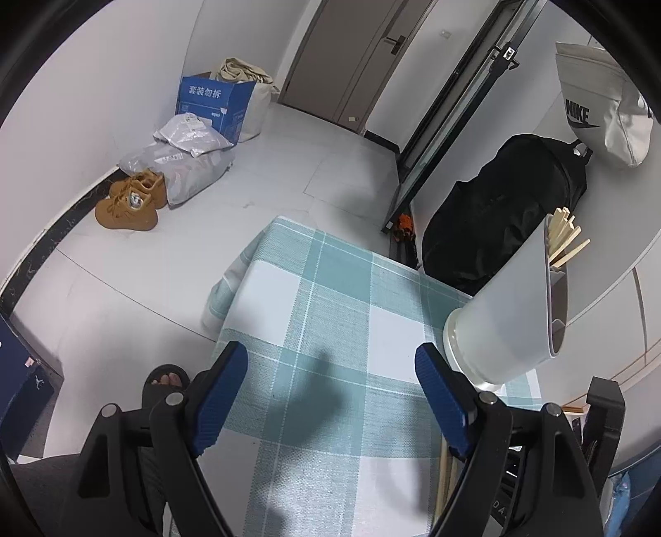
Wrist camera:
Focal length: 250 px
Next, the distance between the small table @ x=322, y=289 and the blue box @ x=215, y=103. 107.6 cm
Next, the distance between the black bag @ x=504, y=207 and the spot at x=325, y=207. 81.9 cm
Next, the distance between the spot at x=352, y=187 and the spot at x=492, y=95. 91.1 cm
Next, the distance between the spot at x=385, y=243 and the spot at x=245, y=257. 86.9 cm
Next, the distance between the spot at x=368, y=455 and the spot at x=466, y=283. 43.1 cm
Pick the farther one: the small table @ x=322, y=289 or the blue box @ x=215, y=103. the blue box
